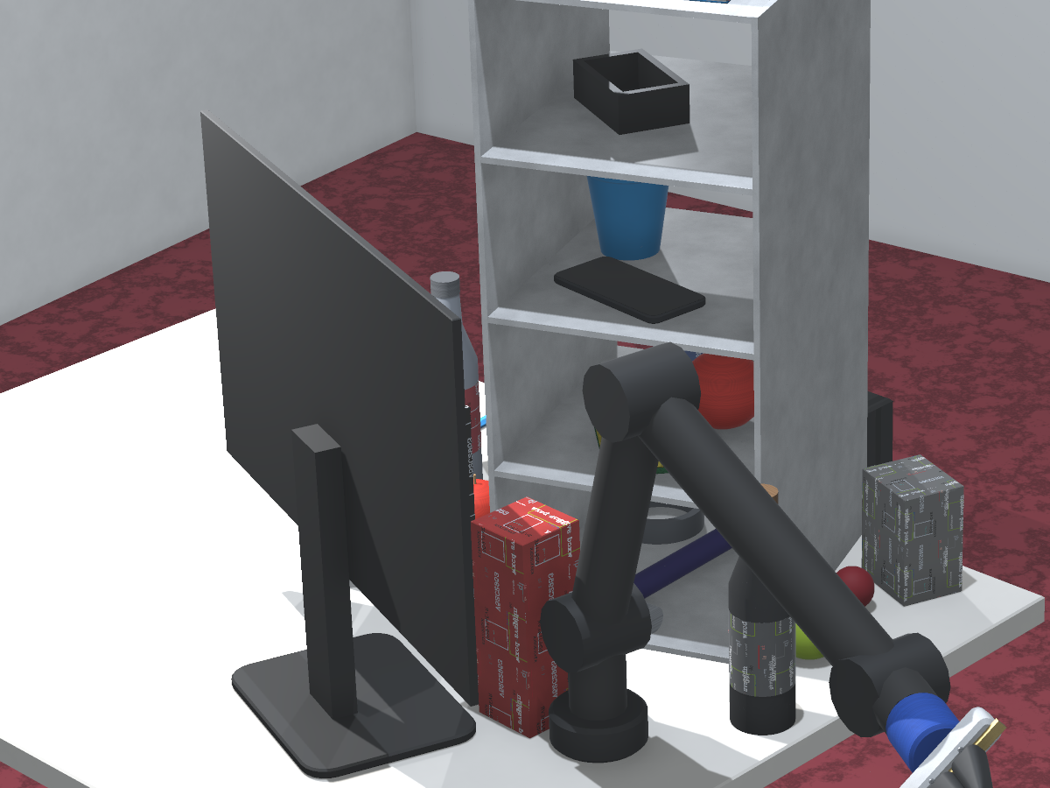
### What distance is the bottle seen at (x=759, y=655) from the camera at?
~3.0 m.

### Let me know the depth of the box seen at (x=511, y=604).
~3.0 m.

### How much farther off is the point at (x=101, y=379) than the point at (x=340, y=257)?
~0.9 m.

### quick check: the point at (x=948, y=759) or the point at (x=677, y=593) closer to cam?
The point at (x=948, y=759).

